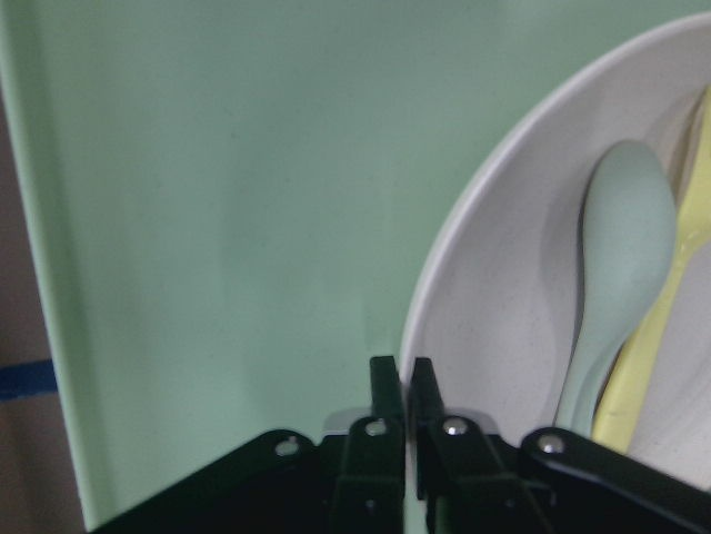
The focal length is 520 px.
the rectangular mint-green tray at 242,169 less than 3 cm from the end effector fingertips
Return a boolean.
false

